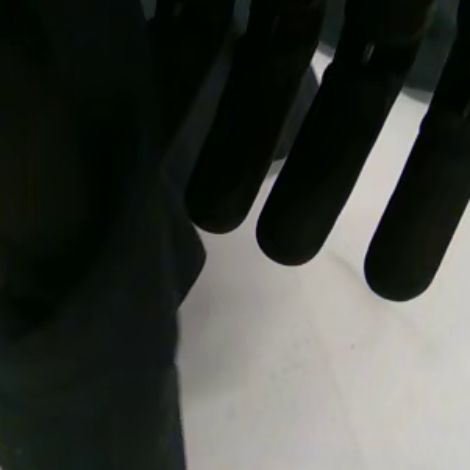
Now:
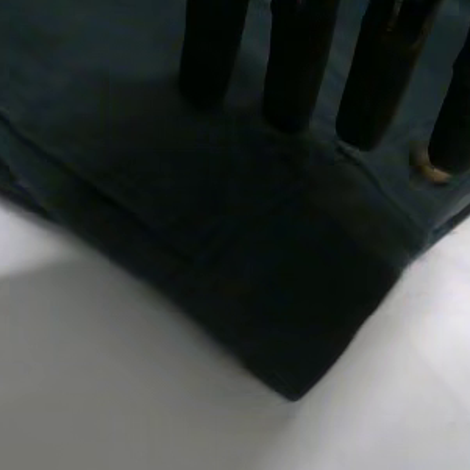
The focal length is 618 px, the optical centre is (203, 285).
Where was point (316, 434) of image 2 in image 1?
[246, 449]
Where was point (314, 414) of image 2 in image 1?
[250, 433]
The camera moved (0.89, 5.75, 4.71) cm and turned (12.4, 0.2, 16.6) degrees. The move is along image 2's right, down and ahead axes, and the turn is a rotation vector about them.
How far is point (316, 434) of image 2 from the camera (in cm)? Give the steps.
In image 1: (246, 449)
Lens distortion: small
With the camera's turn undone = (246, 449) rotated by (-12.4, -0.2, -16.6) degrees = (317, 580)
Parallax in y = 580 − 434 = 146 px
Pixels from centre = 580 − 285 = 295 px
Depth = (focal length × move down − pixels from centre × move ahead) / parallax = (618 × 5.75 − 295 × 4.71) / 146 = (3553.5 − 1389.45) / 146 = 2164.05 / 146 = 14.8 cm
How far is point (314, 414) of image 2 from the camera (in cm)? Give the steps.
In image 1: (250, 433)
Lens distortion: small
With the camera's turn undone = (250, 433) rotated by (-12.4, -0.2, -16.6) degrees = (315, 561)
Parallax in y = 561 − 414 = 147 px
Pixels from centre = 561 − 285 = 276 px
Depth = (focal length × move down − pixels from centre × move ahead) / parallax = (618 × 5.75 − 276 × 4.71) / 147 = (3553.5 − 1299.96) / 147 = 2253.54 / 147 = 15.3 cm
